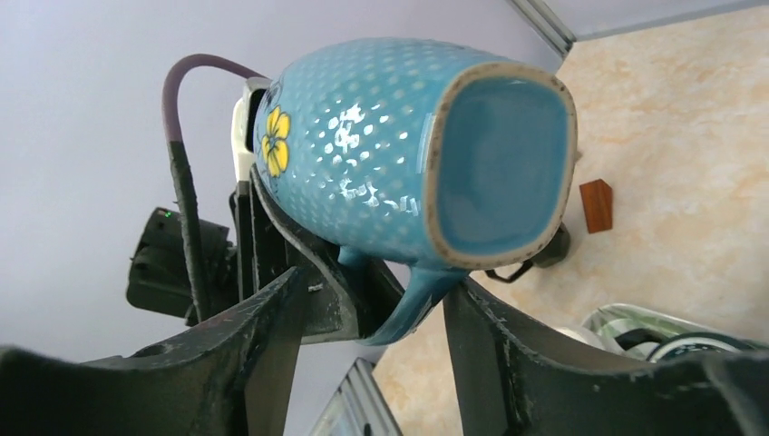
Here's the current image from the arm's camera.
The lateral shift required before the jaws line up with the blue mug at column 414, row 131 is 1 cm to the right.
